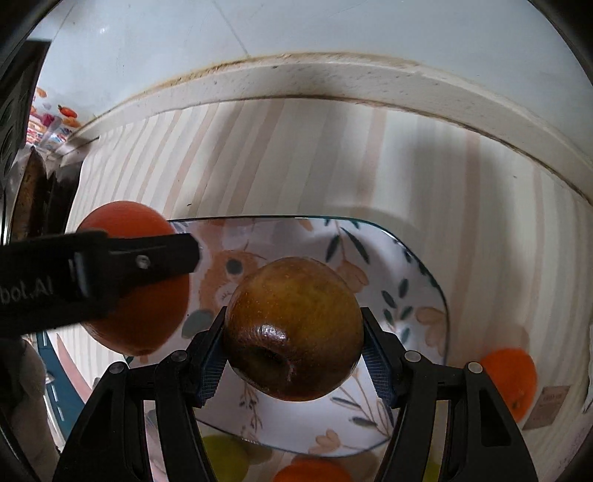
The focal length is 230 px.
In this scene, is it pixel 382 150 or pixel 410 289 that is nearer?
pixel 410 289

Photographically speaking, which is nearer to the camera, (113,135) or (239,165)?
(239,165)

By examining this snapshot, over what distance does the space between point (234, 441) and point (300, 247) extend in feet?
0.565

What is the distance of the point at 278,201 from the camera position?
0.169m

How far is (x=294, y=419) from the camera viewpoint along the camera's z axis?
0.428ft

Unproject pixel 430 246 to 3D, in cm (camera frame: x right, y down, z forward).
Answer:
(9.1, -0.4, 13.6)

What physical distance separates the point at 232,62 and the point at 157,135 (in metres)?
0.144

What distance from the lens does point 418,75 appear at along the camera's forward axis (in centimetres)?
11.2

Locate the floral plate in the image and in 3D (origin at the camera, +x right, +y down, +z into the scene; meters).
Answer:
[426, 282], at (0.071, 0.016, 0.109)

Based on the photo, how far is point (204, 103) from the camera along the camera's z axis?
0.214 meters

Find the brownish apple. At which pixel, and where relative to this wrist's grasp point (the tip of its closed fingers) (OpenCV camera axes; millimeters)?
[294, 330], offset (-1, -10, -54)

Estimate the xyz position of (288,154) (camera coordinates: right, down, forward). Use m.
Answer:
(-0.005, -0.078, 0.173)

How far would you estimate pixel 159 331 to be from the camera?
0.103 meters

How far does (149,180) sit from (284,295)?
239mm

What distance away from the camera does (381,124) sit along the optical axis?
0.512ft

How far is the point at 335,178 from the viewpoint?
0.160m

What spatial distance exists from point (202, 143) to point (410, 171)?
0.641 feet

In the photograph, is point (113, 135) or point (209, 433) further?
point (113, 135)

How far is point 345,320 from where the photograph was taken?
0.082 m
